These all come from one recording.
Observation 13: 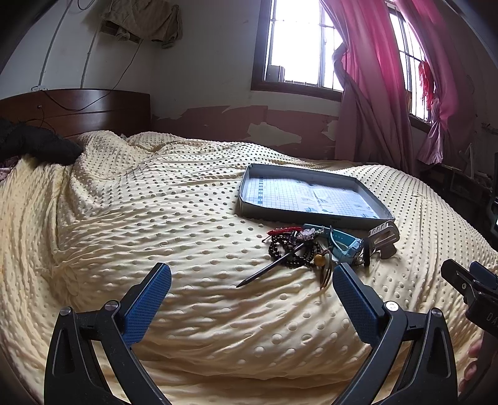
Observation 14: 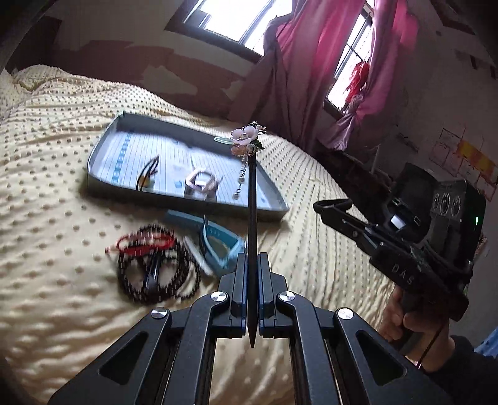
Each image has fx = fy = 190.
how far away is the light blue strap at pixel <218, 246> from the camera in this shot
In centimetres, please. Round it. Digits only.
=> 24
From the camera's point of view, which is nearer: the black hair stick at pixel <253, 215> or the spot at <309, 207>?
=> black hair stick at pixel <253, 215>
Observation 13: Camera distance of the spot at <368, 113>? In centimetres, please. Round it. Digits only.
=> 98
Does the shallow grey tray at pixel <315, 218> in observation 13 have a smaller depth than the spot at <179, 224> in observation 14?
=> no
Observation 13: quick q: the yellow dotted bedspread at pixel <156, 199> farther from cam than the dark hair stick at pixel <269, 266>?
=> yes
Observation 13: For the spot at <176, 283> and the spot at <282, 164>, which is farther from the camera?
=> spot at <282, 164>
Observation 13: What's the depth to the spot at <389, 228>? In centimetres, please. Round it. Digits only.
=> 26
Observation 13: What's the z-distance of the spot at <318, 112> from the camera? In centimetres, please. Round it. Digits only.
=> 112
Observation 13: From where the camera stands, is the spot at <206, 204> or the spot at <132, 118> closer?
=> spot at <206, 204>
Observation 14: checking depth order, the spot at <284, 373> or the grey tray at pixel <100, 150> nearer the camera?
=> spot at <284, 373>
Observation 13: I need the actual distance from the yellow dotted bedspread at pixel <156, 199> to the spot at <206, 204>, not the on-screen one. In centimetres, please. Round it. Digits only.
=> 10
